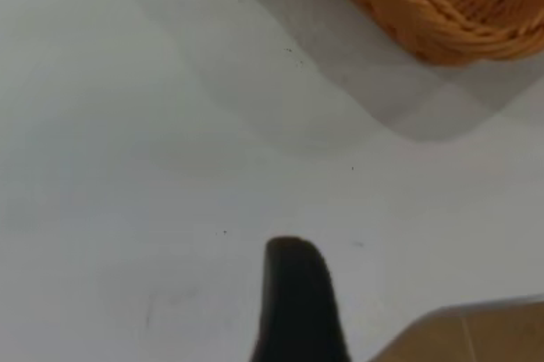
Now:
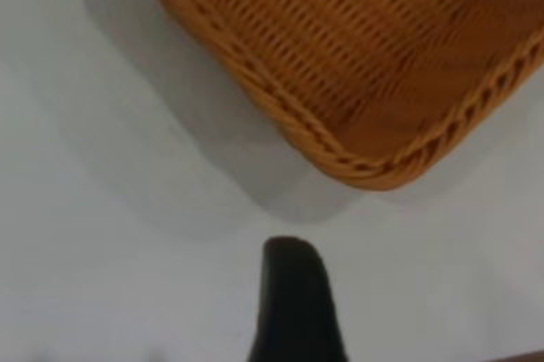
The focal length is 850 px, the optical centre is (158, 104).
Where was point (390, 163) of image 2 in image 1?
[515, 32]
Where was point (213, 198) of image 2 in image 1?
[332, 112]
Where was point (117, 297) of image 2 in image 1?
[235, 199]
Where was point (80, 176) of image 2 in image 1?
[199, 88]
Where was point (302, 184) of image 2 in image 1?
[426, 101]
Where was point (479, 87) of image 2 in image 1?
out of view
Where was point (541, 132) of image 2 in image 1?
out of view
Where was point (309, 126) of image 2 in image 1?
out of view
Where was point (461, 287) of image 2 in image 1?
out of view
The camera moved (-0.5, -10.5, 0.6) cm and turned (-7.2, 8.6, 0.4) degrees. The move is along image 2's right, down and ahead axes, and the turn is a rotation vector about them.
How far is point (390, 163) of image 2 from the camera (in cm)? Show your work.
Match in image 1: (515, 32)
Lens distortion: small
Corrected for the turn = (515, 32) rotated by (7.2, -8.6, -0.4) degrees = (377, -73)
Shift in y = -73 − 163 = -236 px
Pixels from centre = -73 − 104 = -177 px
Depth = (focal length × move down − pixels from centre × move ahead) / shift = (850 × (-10.5) − (-177) × 0.6) / (-236) = (-8925 − (-106.2)) / (-236) = -8818.8 / (-236) = 37.4 cm
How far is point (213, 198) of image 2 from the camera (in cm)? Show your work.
Match in image 1: (332, 112)
Lens distortion: small
Corrected for the turn = (332, 112) rotated by (7.2, -8.6, -0.4) degrees = (202, 5)
Shift in y = 5 − 198 = -193 px
Pixels from centre = 5 − 104 = -99 px
Depth = (focal length × move down − pixels from centre × move ahead) / shift = (850 × (-10.5) − (-99) × 0.6) / (-193) = (-8925 − (-59.4)) / (-193) = -8865.6 / (-193) = 45.9 cm
